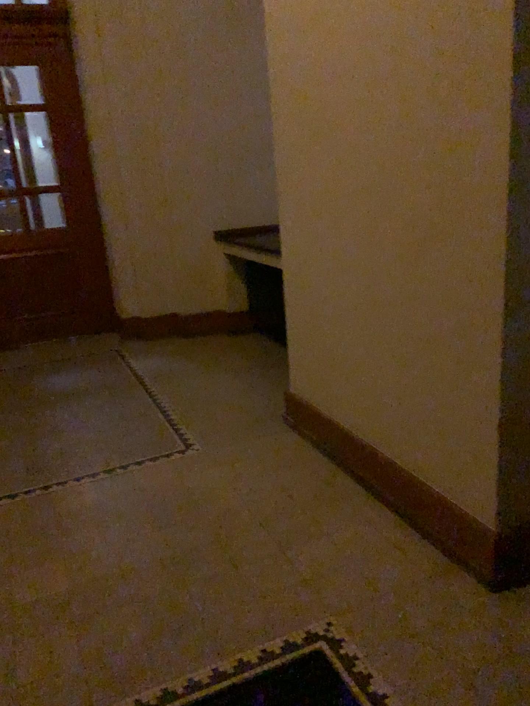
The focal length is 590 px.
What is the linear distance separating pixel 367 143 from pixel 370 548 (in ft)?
5.24

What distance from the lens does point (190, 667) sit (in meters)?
1.82

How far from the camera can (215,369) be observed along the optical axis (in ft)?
14.8

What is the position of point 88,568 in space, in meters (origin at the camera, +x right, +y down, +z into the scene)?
(-0.69, 0.88, 2.33)

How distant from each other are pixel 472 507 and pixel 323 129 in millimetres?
1695

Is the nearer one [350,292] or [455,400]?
[455,400]

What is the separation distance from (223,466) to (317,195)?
4.72ft

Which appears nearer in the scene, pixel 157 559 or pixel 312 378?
pixel 157 559

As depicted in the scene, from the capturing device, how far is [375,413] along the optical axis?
105 inches

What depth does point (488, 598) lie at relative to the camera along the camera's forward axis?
2.00 m

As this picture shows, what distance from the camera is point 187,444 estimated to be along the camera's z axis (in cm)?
333

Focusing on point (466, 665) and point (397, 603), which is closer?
point (466, 665)

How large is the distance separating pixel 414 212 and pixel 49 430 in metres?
2.63

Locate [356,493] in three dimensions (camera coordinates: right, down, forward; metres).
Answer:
(0.43, 0.69, 2.72)

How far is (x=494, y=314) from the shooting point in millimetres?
1844

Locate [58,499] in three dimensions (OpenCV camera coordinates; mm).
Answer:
(-999, 747, 2855)

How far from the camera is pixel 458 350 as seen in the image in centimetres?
205

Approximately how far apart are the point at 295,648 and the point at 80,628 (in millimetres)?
746

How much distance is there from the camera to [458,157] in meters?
1.87

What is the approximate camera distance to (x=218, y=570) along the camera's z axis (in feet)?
7.40

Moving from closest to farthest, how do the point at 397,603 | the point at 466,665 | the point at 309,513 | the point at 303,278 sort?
the point at 466,665 → the point at 397,603 → the point at 309,513 → the point at 303,278

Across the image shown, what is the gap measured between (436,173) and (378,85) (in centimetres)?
46

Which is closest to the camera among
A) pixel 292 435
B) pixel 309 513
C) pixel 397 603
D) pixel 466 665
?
pixel 466 665
